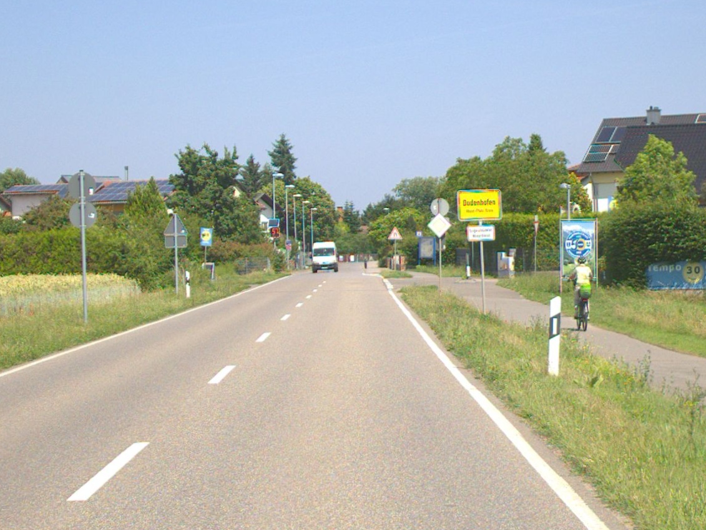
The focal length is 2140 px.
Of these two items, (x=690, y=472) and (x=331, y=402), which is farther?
(x=331, y=402)

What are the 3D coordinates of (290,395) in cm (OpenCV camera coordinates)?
(-65, 136, 2242)

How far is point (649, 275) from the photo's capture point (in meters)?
76.4

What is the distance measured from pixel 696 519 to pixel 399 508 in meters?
2.26

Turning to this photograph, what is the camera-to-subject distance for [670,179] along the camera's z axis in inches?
3038

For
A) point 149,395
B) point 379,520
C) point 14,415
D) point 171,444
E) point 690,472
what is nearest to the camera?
point 379,520

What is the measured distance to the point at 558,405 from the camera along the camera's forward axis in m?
19.0

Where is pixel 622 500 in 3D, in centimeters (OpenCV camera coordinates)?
(162, 141, 1286)

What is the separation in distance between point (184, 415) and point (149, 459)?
3956mm

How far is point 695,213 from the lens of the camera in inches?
2953

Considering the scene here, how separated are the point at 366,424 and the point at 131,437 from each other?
2.24 m

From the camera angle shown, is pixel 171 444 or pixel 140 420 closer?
pixel 171 444

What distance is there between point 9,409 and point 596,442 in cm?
789

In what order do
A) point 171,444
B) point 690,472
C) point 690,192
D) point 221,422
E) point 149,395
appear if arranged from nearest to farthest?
point 690,472
point 171,444
point 221,422
point 149,395
point 690,192

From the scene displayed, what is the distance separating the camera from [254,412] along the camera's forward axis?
19894 mm

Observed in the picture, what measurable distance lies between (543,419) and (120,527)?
26.1 ft

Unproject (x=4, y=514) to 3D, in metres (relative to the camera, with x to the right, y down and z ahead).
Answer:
(-2.05, 1.45, 12.55)

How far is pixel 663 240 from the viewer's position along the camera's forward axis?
249 feet

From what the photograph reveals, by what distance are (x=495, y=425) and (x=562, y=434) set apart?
48.6 inches

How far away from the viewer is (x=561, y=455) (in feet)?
52.1

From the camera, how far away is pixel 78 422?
19.3 metres

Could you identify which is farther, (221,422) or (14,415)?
(14,415)

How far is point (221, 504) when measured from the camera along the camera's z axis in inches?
504
